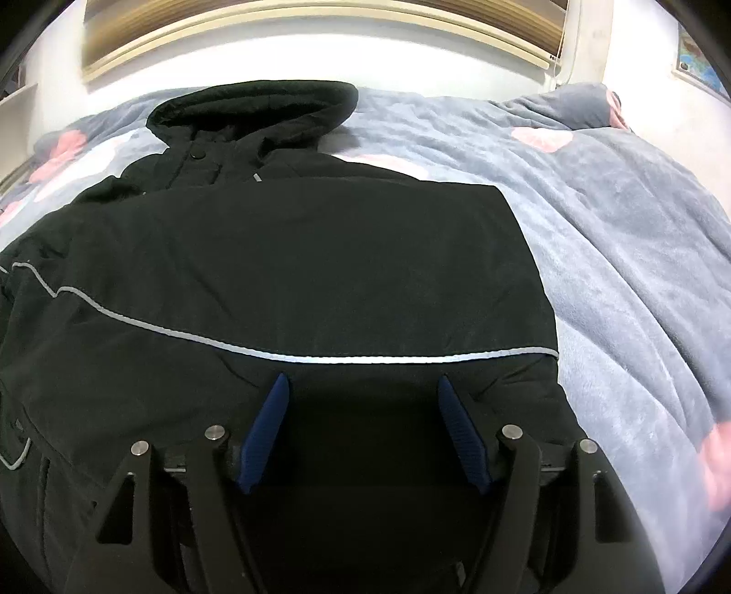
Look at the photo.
Q1. Point (513, 270) and point (402, 182): which of them is farther from the lens?
A1. point (402, 182)

Q2. Compare the depth of point (311, 422) and point (288, 161). Which is farther?
A2. point (288, 161)

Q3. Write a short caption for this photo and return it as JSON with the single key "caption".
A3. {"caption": "A black jacket with pale piping lies on a grey and pink bedspread in front of a robot gripper"}

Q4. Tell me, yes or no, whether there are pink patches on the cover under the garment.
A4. Yes, there are pink patches.

Q5. Estimate the distance from the camera to the point located at (296, 283). In cm, please. Just the number.
A5. 11.6

Q6. Range to point (431, 353)? In cm, please. Just the number.
A6. 9.9

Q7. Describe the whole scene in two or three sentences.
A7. A black jacket with a stand-up collar and a thin pale line of piping is spread out on a soft grey cover with pink and white patches. Two dark gripper fingers with blue tips reach in from the bottom of the view. Behind the bed is a white wall with a window covered by a brown blind.

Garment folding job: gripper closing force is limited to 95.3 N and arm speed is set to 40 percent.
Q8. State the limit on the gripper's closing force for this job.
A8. The gripper's closing force is limited to 95.3 N.

